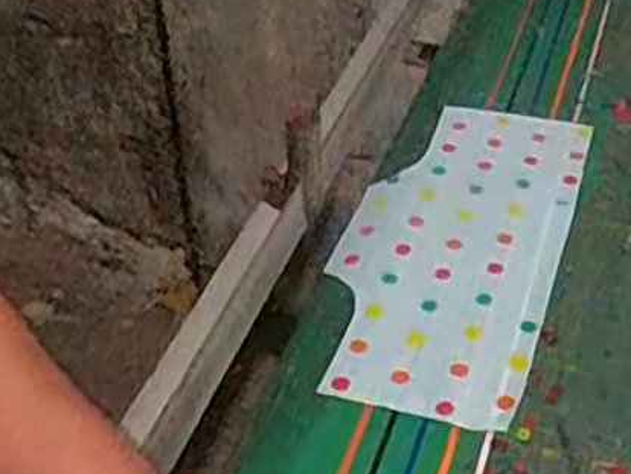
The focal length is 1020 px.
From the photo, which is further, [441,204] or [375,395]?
[441,204]

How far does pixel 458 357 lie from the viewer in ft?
1.82

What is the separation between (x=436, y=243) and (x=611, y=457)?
19.1cm

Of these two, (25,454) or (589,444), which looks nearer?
(25,454)

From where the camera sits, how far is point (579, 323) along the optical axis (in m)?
0.57

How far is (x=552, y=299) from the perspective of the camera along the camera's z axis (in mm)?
584

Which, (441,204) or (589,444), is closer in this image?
(589,444)

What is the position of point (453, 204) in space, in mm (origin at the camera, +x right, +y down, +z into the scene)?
(91, -21, 665)

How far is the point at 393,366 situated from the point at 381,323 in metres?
0.03

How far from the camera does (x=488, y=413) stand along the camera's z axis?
52.1cm

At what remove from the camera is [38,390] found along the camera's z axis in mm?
404

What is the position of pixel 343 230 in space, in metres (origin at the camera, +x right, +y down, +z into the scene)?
(0.018, -0.004, 0.654)

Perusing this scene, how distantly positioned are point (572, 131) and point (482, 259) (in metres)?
0.15

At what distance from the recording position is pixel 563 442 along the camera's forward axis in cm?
50.1

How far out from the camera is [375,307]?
1.902 feet

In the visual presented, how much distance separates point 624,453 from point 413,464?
10.3 cm

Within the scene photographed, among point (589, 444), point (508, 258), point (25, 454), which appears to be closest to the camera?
point (25, 454)

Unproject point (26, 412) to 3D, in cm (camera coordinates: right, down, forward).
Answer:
(-11.1, 6.7, 39.8)

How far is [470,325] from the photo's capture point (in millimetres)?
574

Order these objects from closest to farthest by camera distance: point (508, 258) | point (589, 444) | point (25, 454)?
1. point (25, 454)
2. point (589, 444)
3. point (508, 258)

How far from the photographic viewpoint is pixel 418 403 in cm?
52.8

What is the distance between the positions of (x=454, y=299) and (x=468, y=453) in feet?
0.36
